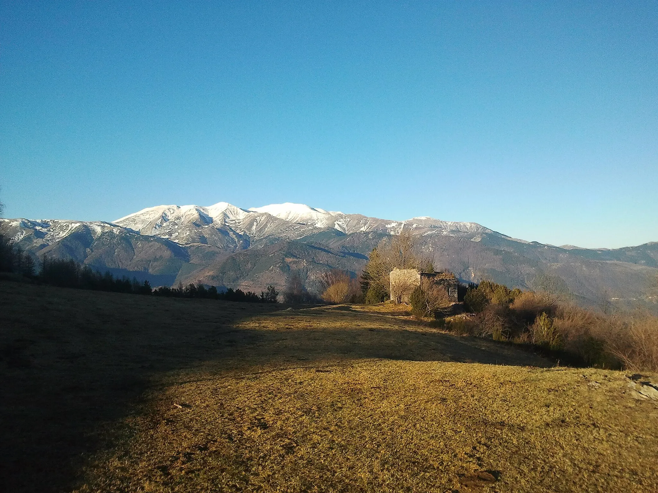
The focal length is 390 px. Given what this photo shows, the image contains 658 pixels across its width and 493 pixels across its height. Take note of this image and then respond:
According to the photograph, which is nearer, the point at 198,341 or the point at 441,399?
the point at 441,399

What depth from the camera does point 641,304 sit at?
3909 centimetres

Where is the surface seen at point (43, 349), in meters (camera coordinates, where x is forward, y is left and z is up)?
(13.18, 9.59, -3.45)

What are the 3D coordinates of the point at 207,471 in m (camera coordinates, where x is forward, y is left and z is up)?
(6.29, 1.95, -3.61)

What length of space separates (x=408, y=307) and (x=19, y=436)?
155ft

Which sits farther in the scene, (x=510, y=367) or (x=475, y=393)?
(x=510, y=367)

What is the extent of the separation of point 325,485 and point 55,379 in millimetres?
8734

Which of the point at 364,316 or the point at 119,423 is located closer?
the point at 119,423

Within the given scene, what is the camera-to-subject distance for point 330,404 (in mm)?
9188

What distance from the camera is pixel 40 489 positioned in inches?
225

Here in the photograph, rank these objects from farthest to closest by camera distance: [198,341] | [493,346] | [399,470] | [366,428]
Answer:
[493,346] > [198,341] > [366,428] > [399,470]

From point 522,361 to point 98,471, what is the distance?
22048 mm

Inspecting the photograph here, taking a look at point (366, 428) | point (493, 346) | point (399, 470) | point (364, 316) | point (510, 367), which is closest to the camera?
point (399, 470)

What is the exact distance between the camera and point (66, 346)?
552 inches

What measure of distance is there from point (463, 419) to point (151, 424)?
6.46 m

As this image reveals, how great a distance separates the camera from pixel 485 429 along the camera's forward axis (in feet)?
24.8

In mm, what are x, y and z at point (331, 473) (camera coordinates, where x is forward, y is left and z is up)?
(6129, -38, -3561)

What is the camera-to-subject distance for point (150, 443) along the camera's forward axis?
7336 millimetres

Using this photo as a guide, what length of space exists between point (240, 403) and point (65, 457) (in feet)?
11.8

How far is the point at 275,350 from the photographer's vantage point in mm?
16953

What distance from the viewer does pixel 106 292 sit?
32.2 metres

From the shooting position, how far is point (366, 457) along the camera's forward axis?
6.59m

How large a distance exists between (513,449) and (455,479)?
1.56 metres
